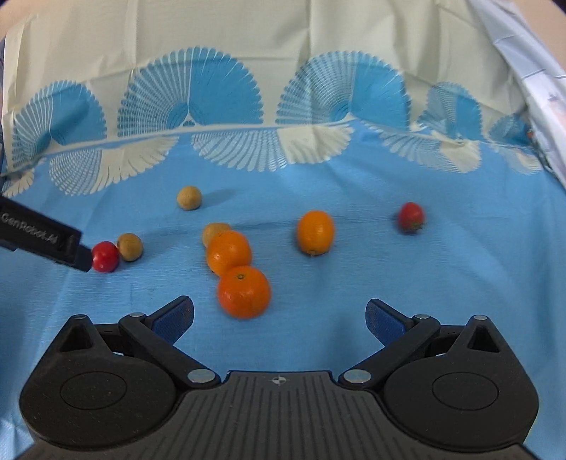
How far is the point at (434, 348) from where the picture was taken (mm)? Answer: About 76 millimetres.
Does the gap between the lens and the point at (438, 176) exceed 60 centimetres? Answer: No
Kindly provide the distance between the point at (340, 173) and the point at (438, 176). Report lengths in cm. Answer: They're about 16.1 centimetres apart.
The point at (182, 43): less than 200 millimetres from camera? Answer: No
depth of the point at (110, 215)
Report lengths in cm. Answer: It's about 27.1 centimetres away.
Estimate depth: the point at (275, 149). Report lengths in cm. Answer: 36.6 centimetres.
